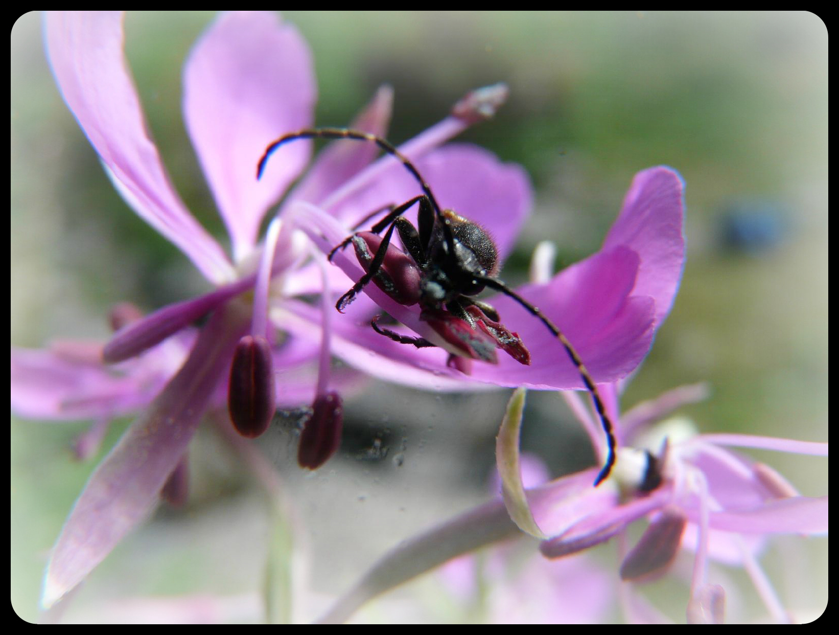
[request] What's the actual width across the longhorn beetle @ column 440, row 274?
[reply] 4 millimeters wide.
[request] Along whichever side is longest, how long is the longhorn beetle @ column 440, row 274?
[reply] I'd put the longhorn beetle @ column 440, row 274 at 12 millimeters.
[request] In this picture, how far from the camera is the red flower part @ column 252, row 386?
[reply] It's roughly 30 millimeters from the lens.
